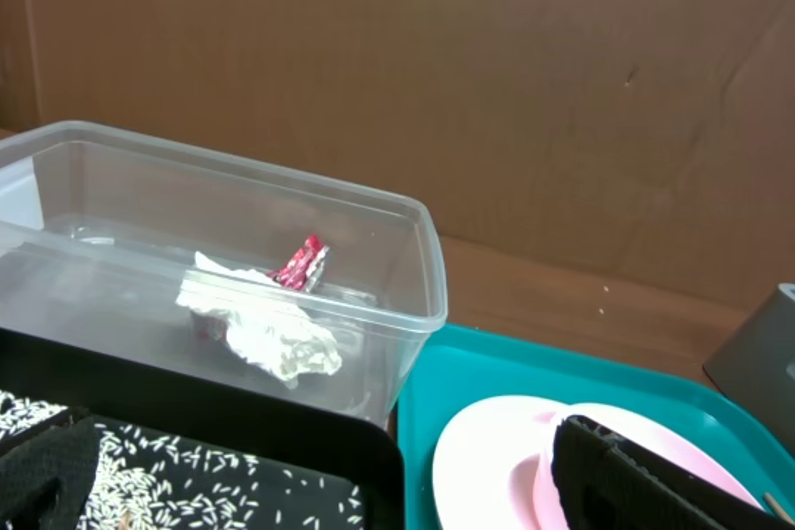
**Question:** How far must I translate sideways so my jaws align with the teal tray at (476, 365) in inches?
**Answer:** right 4.8 in

**Question:** How far is the teal tray beyond where the jaws currently end, along the gripper axis in inches?
**Answer:** 9.9 in

